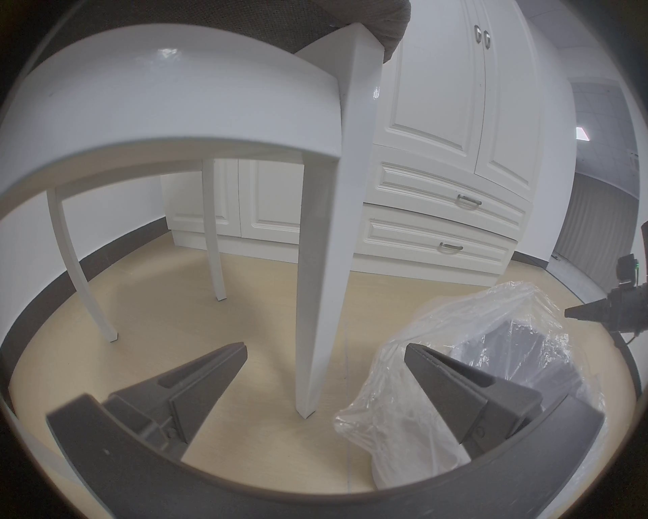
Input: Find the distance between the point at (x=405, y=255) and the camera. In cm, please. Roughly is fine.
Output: Roughly 62 centimeters
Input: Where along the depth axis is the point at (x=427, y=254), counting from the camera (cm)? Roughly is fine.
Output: Roughly 61 centimeters
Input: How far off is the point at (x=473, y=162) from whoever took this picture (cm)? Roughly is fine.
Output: Roughly 43 centimeters
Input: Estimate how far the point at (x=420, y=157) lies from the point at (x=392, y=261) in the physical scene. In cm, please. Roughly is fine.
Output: Roughly 38 centimeters
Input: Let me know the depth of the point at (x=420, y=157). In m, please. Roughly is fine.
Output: Roughly 0.45 meters
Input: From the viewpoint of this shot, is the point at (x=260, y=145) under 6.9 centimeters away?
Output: Yep
